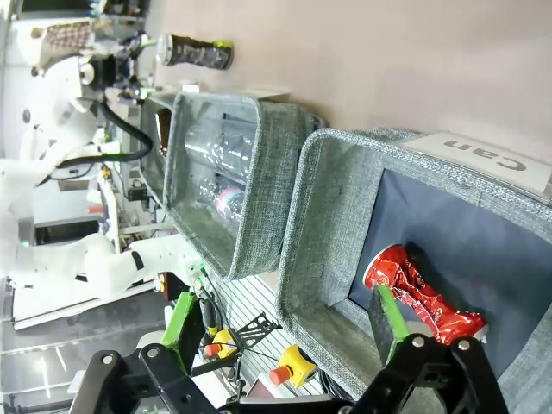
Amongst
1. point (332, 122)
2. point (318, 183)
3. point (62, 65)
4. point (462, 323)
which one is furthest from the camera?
point (62, 65)

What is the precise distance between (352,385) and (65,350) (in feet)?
11.963

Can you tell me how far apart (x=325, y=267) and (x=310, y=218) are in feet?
0.270

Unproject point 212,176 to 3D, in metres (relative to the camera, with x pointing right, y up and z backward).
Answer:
(-0.121, 0.069, -0.582)

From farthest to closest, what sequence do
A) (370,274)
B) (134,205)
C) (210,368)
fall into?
(134,205) > (210,368) > (370,274)

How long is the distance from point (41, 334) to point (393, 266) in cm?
388.7

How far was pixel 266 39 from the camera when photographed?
0.433 metres

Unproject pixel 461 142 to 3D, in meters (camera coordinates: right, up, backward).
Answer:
(0.149, 0.057, -0.219)

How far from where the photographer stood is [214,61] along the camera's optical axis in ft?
1.650

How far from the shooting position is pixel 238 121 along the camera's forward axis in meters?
0.501

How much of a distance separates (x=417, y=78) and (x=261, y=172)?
186mm

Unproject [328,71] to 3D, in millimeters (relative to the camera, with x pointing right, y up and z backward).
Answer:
(63, 173, -352)

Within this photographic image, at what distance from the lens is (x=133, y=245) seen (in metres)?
0.871

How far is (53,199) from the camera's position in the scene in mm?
4411

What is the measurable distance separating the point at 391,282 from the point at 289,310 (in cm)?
13.3

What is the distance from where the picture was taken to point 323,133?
0.250 m

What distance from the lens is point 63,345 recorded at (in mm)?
2695

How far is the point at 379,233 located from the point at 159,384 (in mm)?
278

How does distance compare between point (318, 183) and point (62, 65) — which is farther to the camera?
point (62, 65)

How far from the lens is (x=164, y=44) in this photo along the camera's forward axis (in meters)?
0.441

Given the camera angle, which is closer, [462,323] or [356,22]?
[462,323]

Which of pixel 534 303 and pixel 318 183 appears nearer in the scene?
pixel 534 303

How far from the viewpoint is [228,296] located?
0.874 metres
